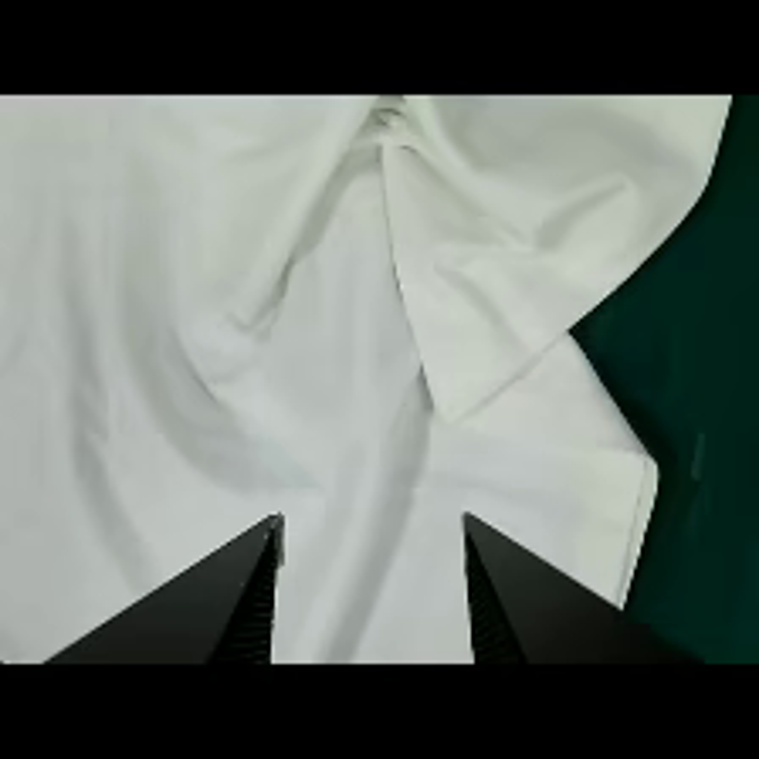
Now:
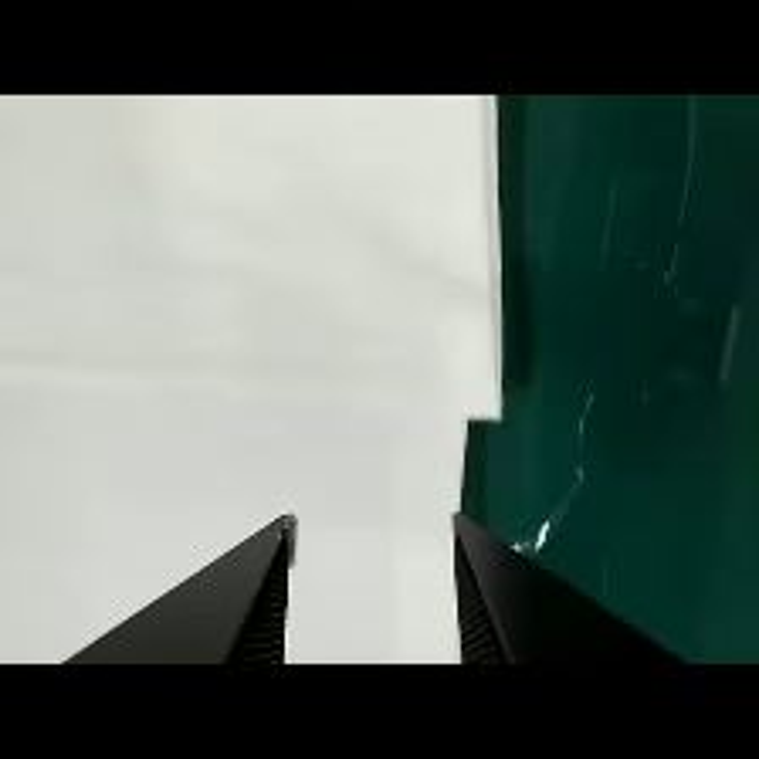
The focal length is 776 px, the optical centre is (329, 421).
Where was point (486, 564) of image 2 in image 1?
on the gripper
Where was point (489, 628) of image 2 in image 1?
on the gripper
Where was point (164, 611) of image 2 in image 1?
on the gripper
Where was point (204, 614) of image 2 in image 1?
on the gripper
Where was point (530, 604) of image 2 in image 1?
on the gripper
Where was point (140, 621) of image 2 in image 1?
on the gripper
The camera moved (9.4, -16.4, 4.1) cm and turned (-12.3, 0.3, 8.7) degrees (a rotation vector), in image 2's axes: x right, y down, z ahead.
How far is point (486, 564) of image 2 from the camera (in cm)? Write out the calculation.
Match in image 1: it moves with the camera, so can't triangulate
Estimated depth ≈ 14.8 cm
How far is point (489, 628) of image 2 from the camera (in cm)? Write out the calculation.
Match in image 1: it moves with the camera, so can't triangulate
Estimated depth ≈ 13.3 cm
